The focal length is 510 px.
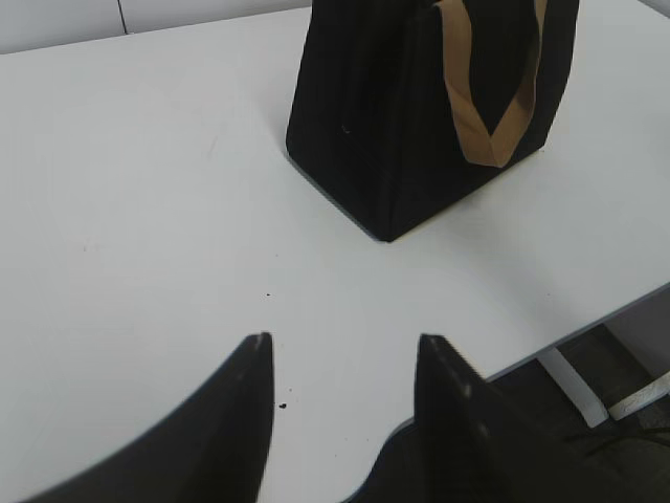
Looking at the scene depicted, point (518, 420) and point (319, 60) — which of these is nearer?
point (518, 420)

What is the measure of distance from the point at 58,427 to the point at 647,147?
0.621 meters

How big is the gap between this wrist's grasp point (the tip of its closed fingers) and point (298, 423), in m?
0.238

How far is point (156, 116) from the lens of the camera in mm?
535

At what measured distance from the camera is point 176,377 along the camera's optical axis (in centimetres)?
35.2

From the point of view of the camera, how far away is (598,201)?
51.4 cm

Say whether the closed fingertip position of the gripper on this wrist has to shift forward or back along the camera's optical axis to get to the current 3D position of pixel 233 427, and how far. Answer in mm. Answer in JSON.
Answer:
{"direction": "back", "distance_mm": 38}

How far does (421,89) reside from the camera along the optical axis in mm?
374

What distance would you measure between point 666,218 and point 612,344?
84.4 cm

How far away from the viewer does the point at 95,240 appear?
1.383 ft

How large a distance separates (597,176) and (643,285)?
0.458 ft

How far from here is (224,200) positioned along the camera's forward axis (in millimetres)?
466

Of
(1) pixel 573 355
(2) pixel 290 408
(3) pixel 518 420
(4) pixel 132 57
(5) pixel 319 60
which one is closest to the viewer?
(3) pixel 518 420

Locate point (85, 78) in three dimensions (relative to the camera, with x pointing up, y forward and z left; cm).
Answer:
(17.0, 56.8, 27.3)

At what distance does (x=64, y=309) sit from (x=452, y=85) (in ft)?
1.090

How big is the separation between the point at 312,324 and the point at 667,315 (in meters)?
1.056

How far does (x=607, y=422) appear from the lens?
1107 millimetres

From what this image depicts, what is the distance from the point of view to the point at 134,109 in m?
0.540

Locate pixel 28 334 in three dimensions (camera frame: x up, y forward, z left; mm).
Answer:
(-70, 362, 213)

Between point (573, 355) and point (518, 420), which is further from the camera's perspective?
point (573, 355)

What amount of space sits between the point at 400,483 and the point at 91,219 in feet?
1.043

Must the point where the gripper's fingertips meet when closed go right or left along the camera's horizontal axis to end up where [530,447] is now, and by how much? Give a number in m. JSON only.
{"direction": "right", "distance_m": 0.025}

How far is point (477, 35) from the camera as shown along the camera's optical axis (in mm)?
391

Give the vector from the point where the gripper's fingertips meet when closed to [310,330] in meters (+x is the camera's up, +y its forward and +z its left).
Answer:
(-0.037, 0.266, 0.021)

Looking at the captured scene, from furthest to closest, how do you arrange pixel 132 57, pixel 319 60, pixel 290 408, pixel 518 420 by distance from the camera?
pixel 132 57 > pixel 319 60 > pixel 290 408 > pixel 518 420

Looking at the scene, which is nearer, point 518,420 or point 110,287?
point 518,420

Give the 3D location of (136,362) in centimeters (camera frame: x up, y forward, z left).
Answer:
(-8.8, 35.6, 13.6)
